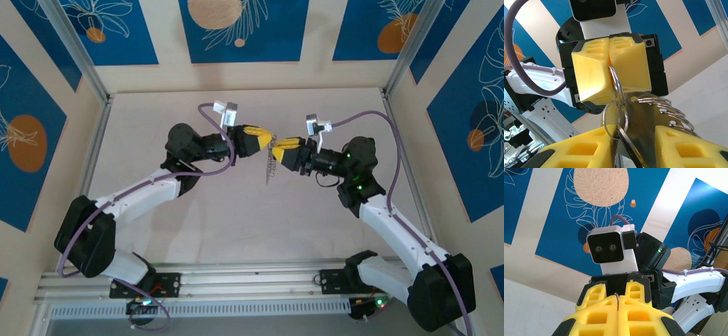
How far are the tips of the gripper jaws from the keys located at (641, 138)? Answer in a sentence.
Measured from the fingertips, the keys located at (641, 138) is 0.2 inches away.

